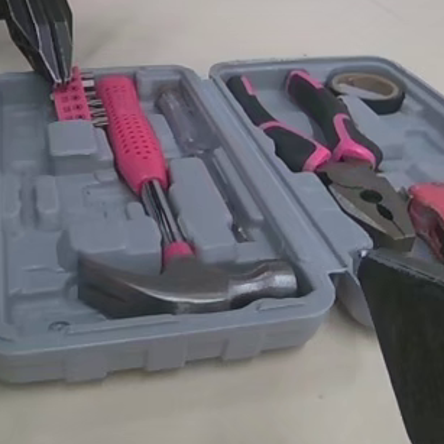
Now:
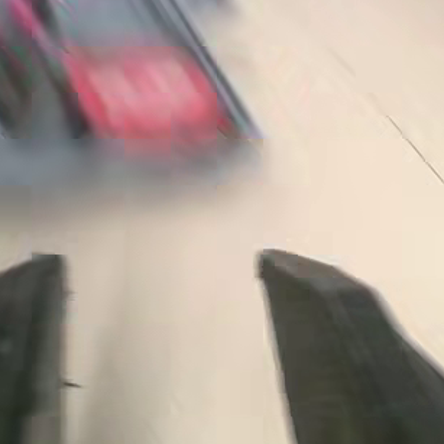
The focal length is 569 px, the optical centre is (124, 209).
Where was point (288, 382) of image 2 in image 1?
on the gripper
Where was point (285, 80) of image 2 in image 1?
out of view
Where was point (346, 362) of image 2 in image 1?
on the gripper
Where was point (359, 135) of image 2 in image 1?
out of view
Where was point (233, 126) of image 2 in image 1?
out of view
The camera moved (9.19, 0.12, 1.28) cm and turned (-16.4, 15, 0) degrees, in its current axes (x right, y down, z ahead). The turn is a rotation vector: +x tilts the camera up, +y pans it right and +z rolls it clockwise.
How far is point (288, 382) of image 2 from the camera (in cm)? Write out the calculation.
Same point in image 1: it moves with the camera, so can't triangulate
Depth ≈ 8.6 cm
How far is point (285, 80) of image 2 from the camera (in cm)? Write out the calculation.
Same point in image 1: out of view, so can't triangulate
Depth ≈ 28.4 cm
